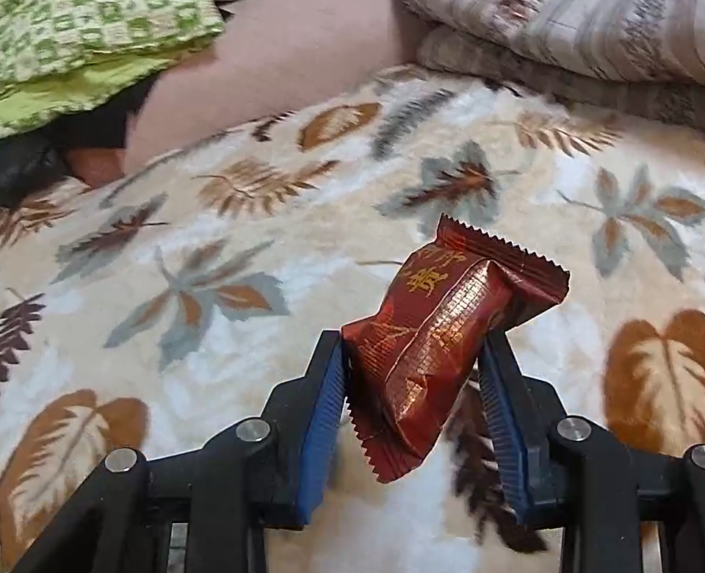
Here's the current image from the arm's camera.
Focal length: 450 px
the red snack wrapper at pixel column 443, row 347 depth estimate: 10.2 cm
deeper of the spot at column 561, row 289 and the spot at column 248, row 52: the spot at column 248, row 52
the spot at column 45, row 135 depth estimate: 54.0 cm
